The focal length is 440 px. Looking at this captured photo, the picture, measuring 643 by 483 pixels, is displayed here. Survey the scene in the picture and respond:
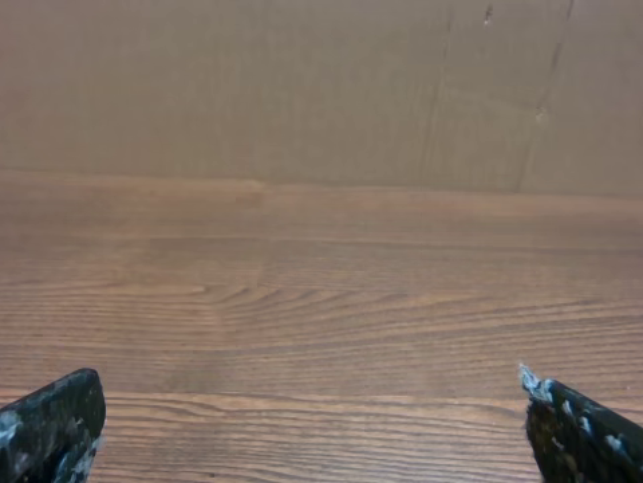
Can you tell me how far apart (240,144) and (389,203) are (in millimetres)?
222

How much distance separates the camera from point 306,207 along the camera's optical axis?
0.559 metres

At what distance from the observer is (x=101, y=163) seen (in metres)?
0.622

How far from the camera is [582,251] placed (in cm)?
49.4

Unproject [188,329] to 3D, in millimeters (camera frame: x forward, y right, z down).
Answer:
(356, -109, 72)

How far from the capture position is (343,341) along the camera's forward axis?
35.3 cm

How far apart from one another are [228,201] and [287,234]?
4.32 inches

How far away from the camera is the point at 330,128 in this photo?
0.598m

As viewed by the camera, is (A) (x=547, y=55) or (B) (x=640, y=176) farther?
(B) (x=640, y=176)

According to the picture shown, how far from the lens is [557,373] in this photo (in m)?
0.333

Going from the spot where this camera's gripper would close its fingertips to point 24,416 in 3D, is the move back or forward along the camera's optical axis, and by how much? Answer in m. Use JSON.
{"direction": "back", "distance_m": 0.025}

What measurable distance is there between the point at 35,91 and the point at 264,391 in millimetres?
529

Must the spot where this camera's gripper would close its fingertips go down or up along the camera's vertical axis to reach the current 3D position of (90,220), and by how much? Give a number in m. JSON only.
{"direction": "up", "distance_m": 0.058}

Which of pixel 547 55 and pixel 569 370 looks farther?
pixel 547 55

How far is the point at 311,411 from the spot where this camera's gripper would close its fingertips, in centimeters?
21.5

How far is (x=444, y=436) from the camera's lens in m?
0.282

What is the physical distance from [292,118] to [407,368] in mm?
385

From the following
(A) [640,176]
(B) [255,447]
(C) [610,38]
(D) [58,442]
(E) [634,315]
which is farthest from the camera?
(A) [640,176]

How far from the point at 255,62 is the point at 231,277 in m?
0.296

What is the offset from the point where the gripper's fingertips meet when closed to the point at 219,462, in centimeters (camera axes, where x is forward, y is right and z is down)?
(16.4, -6.1, 9.8)

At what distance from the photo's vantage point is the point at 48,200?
54.0 centimetres

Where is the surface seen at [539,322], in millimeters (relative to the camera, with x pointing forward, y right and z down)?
(385, 194, 72)

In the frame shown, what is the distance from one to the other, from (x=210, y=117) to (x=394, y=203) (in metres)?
0.274

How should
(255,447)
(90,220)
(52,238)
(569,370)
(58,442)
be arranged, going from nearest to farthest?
(58,442), (255,447), (569,370), (52,238), (90,220)

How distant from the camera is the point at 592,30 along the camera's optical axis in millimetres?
536

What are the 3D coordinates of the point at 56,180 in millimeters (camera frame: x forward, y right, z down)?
(591, -361, -83)
